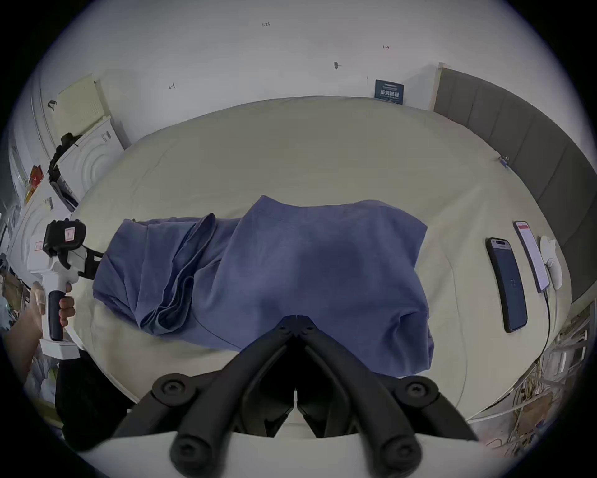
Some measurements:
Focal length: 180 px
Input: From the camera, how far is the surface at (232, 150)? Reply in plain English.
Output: Measured from the camera, the surface at (232, 150) is 34.8cm away.
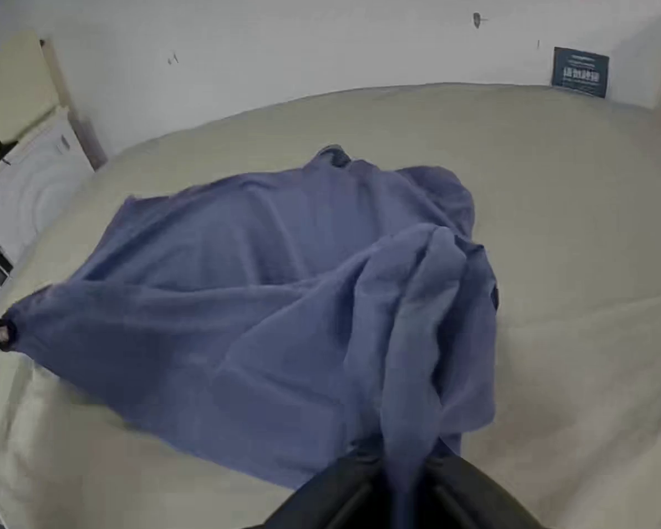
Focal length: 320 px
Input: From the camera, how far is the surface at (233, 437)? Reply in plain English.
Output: Measured from the camera, the surface at (233, 437) is 17.8cm away.
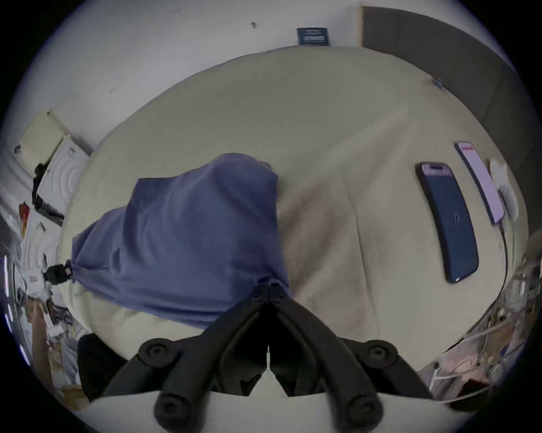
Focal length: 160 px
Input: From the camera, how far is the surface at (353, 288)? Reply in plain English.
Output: Measured from the camera, the surface at (353, 288) is 11.3cm away.
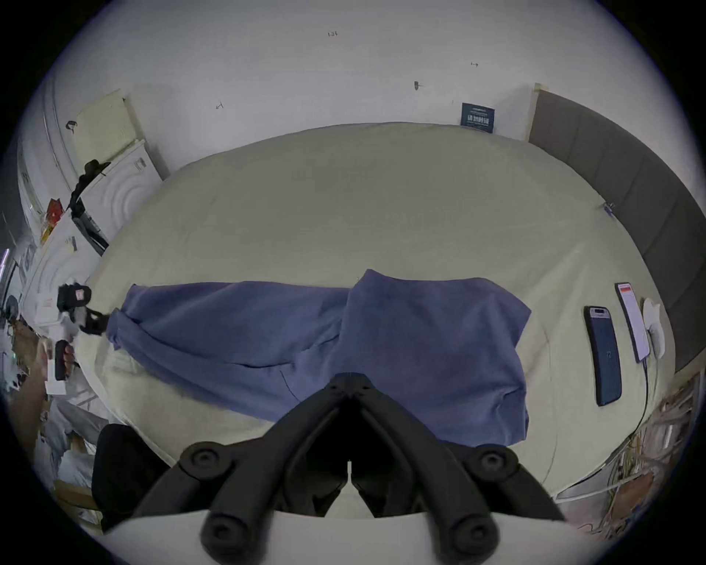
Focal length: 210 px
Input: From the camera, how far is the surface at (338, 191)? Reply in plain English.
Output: Measured from the camera, the surface at (338, 191) is 37.1cm away.
